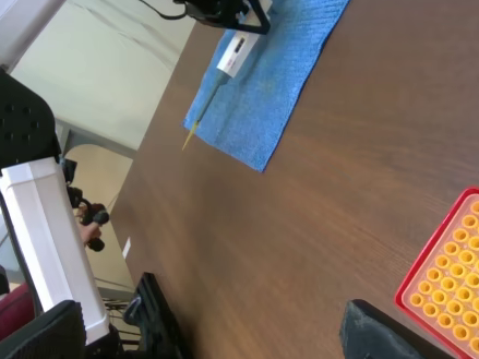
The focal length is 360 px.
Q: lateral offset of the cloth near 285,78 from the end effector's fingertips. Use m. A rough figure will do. right by 0.09 m
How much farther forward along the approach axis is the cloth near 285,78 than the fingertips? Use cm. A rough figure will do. 43 cm
